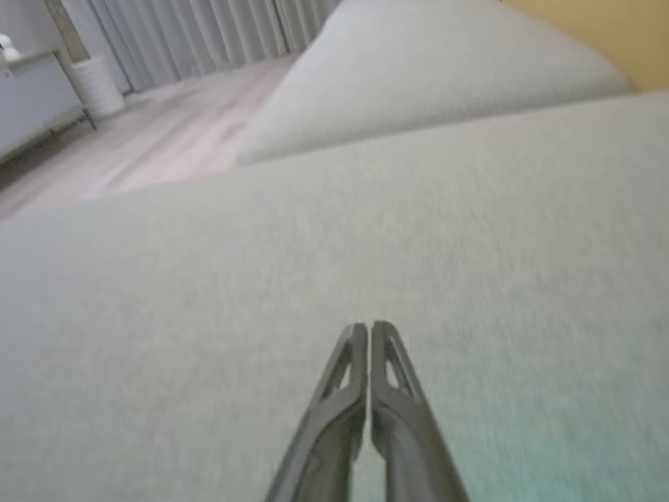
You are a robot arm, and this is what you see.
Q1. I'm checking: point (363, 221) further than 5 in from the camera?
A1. Yes.

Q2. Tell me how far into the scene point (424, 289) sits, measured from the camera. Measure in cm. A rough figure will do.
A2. Maybe 19 cm.

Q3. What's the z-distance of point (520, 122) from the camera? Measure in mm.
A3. Depth: 348 mm.

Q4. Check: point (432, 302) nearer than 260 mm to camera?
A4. Yes.

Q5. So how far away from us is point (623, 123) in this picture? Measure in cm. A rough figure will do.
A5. It's about 30 cm away.

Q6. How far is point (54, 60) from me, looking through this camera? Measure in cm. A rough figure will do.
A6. About 263 cm from the camera.

